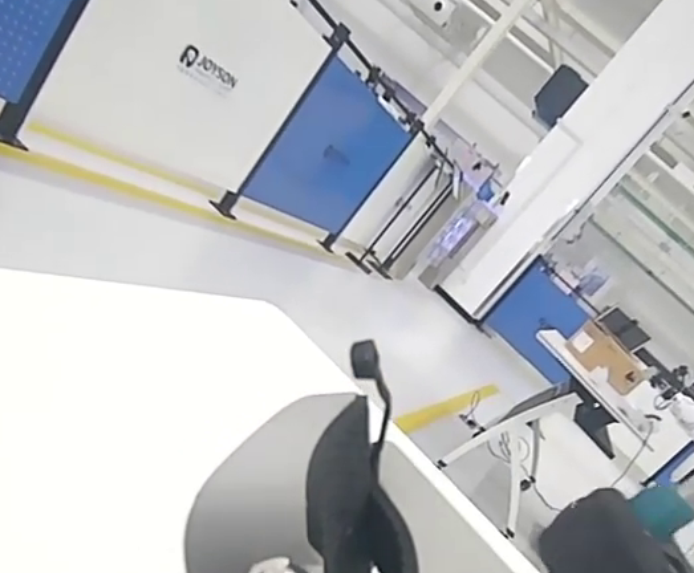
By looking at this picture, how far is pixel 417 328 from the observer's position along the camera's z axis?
4.915 m

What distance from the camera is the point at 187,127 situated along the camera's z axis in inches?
129.22

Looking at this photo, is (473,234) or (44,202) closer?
(44,202)

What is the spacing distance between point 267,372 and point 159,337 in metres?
0.145

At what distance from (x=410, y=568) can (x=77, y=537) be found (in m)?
0.309

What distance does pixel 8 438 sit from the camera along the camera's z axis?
371 millimetres

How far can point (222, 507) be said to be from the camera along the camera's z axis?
9.8cm

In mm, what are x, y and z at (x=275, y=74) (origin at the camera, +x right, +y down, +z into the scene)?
(-351, -1019, 3448)

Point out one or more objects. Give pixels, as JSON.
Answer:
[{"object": "zip tie", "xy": [372, 361]}]

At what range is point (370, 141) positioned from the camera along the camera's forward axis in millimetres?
4511

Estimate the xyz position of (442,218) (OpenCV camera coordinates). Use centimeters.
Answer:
(85.7, -58.7, 593.0)

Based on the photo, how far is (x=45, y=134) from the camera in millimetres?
2742

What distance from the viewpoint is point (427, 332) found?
5.085 m

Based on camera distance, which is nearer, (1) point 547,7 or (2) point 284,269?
(2) point 284,269

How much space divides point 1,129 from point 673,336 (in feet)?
17.195

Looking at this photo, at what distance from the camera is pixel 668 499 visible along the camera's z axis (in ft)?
0.565

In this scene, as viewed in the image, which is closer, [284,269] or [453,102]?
[284,269]

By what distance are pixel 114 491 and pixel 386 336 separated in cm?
377.6
